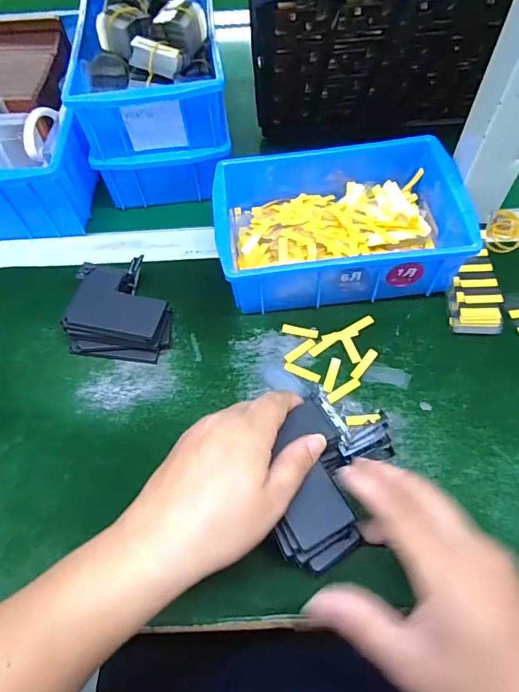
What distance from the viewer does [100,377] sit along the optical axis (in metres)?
0.363

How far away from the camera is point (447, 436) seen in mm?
325

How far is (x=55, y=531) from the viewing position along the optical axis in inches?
11.92

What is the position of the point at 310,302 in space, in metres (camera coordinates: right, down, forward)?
(0.043, -0.037, 0.376)

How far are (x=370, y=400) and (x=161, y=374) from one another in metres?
0.168

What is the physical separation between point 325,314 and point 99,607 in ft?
0.874

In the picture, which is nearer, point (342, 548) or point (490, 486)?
point (342, 548)

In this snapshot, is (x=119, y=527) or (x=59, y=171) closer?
(x=119, y=527)

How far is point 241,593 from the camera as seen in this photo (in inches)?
10.82

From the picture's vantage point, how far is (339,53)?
0.363 metres

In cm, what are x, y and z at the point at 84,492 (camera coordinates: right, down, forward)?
(-12.4, 10.4, 31.5)

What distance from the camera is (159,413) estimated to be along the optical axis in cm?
34.5

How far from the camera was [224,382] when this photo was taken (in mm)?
356

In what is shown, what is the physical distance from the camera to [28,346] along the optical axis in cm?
37.8

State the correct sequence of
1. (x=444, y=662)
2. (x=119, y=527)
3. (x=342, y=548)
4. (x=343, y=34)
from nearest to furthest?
1. (x=444, y=662)
2. (x=119, y=527)
3. (x=342, y=548)
4. (x=343, y=34)

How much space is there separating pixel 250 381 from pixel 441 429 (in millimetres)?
148

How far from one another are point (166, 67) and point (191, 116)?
47 millimetres

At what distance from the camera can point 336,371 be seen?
35.5cm

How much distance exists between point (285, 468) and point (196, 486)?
0.051 m

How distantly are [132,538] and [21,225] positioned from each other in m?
0.345

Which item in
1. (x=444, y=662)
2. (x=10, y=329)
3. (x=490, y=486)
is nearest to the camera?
(x=444, y=662)

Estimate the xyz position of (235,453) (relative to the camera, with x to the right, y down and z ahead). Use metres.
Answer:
(-0.012, 0.056, 0.229)

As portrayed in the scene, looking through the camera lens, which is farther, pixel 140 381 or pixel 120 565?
pixel 140 381
